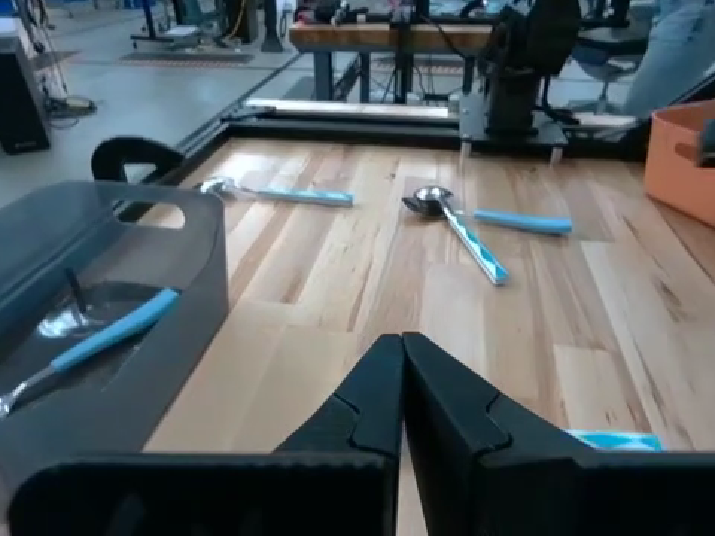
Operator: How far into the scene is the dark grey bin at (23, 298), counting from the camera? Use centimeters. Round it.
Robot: About 33 centimeters.
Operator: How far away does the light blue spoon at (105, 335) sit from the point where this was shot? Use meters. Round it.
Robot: About 0.31 meters.
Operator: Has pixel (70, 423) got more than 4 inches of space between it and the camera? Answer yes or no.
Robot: Yes.
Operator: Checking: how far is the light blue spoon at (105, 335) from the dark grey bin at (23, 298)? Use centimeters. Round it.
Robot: About 8 centimeters.
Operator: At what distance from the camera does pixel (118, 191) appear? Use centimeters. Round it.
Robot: About 35 centimeters.
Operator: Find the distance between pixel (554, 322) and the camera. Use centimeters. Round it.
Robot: About 33 centimeters.
